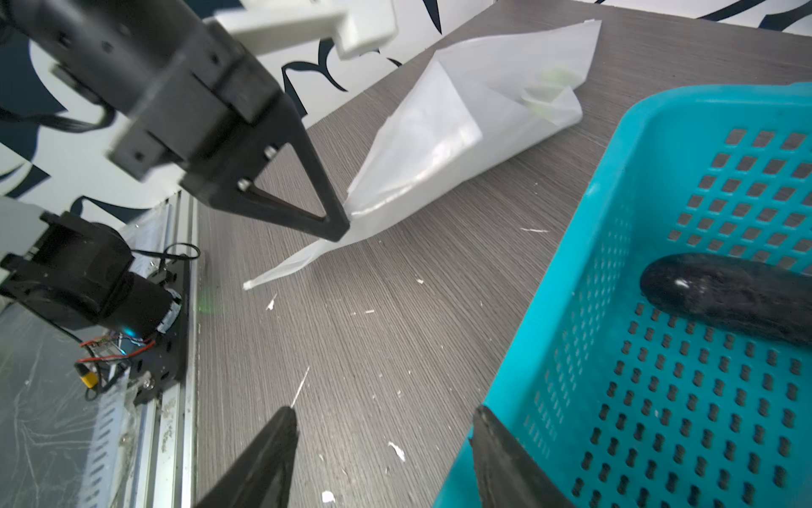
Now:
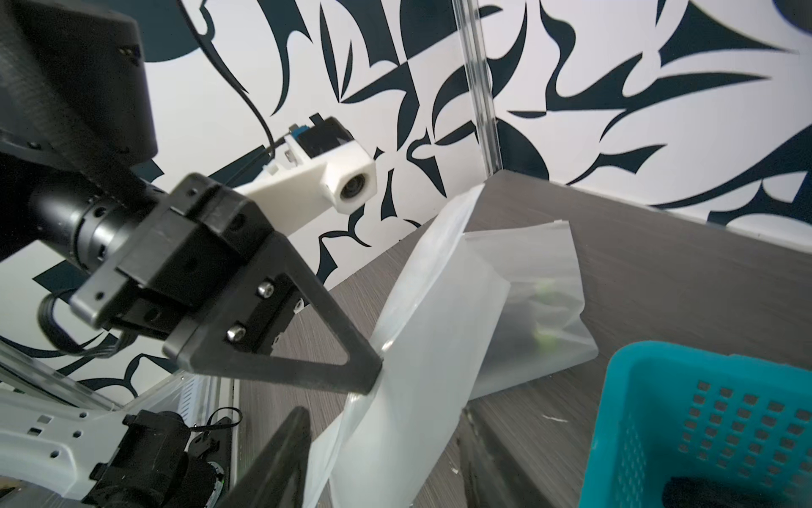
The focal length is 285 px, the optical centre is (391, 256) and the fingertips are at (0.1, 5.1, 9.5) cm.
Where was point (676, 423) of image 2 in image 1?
[671, 209]
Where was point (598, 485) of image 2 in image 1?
[586, 228]
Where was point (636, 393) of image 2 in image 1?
[644, 152]
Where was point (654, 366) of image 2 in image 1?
[679, 117]
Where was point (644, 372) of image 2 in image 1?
[662, 126]
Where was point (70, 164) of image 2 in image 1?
out of view
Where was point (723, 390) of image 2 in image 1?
[761, 136]
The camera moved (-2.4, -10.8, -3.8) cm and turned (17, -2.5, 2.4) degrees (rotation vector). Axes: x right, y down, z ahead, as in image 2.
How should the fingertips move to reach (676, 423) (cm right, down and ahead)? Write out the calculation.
In image 1: (671, 209)
Lens distortion: small, but non-square pixels can throw off triangulation
Depth by eye ≈ 22.5 cm
Right of the camera ≈ 22.6 cm
Down from the camera ≈ 12.4 cm
Offset = (right, down, depth) - fingertips = (22.6, 12.4, 22.5) - (0.1, 5.1, 9.5) = (22.5, 7.3, 13.0) cm
Between the fingers? no
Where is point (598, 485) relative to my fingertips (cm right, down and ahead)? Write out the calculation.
In image 1: (586, 228)
Lens distortion: small, but non-square pixels can throw off triangulation
Depth by eye ≈ 17.5 cm
Right of the camera ≈ 12.8 cm
Down from the camera ≈ 13.2 cm
Offset = (right, down, depth) - fingertips = (12.8, 13.2, 17.5) - (0.1, 5.1, 9.5) = (12.7, 8.1, 8.0) cm
Between the fingers? no
